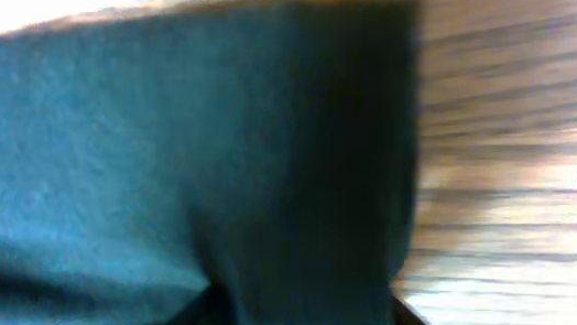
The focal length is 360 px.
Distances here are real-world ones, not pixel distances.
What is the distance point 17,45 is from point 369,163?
0.07 m

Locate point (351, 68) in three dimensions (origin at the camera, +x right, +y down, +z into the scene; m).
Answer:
(0.011, -0.016, 0.061)

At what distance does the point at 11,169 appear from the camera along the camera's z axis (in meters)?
0.08

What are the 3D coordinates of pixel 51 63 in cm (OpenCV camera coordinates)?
(-4.5, -1.9, 6.8)

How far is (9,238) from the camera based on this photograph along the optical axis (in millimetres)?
92

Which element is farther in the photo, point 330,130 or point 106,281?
point 106,281

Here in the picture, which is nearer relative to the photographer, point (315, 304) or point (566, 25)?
point (566, 25)

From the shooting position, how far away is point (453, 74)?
2.43 inches

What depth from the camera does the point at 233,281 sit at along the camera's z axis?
87 millimetres

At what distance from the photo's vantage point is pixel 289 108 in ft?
0.21

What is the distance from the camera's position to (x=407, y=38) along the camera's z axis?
0.06m

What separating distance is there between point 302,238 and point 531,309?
63 millimetres

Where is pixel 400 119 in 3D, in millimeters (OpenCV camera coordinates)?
(20, -8, 65)

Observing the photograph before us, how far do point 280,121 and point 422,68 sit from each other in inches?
1.04

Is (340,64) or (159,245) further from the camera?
(159,245)

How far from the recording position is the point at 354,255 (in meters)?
0.08

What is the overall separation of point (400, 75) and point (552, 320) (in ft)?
0.26

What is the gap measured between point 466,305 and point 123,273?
0.299ft

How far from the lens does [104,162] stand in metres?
0.08

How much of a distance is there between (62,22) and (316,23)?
4.8cm

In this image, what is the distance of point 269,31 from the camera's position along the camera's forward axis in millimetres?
59
